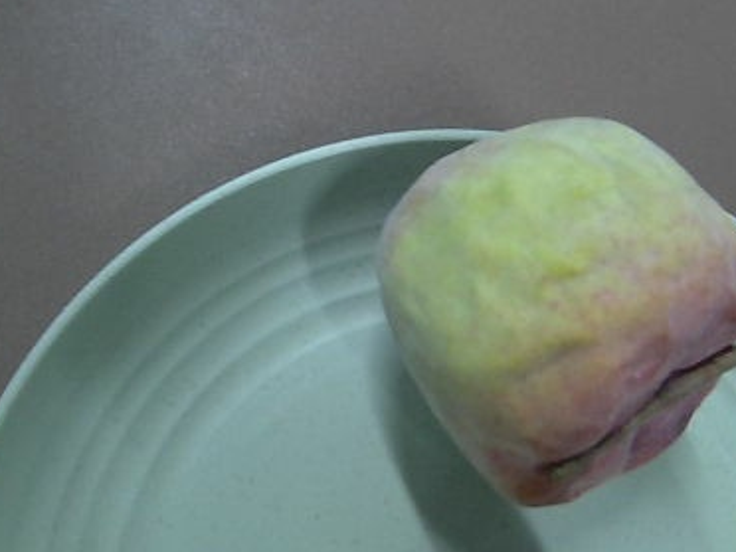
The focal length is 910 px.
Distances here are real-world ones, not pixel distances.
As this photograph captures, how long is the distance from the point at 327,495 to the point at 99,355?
0.204 feet

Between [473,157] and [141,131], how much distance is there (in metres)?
0.102

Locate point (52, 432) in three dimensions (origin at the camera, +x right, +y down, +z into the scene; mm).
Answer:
(-68, 34, 199)

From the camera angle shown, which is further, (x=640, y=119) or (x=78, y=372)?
(x=640, y=119)

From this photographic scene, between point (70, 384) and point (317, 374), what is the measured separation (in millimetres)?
57

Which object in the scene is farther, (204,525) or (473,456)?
(204,525)

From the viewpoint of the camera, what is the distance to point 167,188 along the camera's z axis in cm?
23.7

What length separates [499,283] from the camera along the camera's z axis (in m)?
0.158

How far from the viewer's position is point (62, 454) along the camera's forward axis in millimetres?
200

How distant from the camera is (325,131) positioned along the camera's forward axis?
24.5cm

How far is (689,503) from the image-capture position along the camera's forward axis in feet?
0.740

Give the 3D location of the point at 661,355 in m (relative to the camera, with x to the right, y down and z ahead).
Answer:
(0.052, 0.014, 0.160)

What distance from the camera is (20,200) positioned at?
0.763 feet

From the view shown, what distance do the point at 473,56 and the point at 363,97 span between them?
3.4cm

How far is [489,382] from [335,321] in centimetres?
7.1

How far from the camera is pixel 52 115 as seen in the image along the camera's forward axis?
23.8cm

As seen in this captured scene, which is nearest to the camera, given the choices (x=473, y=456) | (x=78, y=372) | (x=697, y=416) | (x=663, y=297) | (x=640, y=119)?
(x=663, y=297)

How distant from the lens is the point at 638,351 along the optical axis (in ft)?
0.513

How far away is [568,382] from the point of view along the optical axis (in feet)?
0.511

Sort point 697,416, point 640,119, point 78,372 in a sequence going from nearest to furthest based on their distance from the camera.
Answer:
point 78,372 < point 697,416 < point 640,119

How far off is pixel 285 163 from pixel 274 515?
82mm

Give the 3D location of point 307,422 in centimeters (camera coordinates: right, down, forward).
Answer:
(-1.5, 3.5, 22.0)

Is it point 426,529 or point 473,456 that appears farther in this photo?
point 426,529
